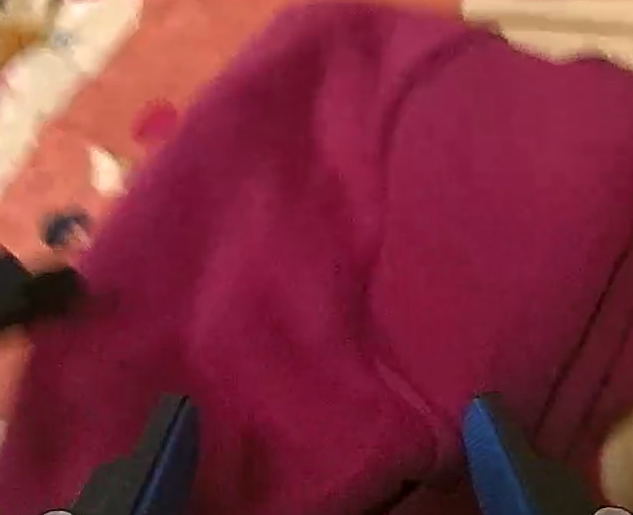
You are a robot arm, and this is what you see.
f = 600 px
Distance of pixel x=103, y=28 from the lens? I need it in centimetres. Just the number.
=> 42.8
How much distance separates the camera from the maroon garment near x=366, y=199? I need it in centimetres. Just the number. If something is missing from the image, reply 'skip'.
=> 18.7
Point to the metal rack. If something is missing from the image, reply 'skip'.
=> skip
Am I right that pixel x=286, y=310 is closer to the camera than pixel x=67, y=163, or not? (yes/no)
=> yes
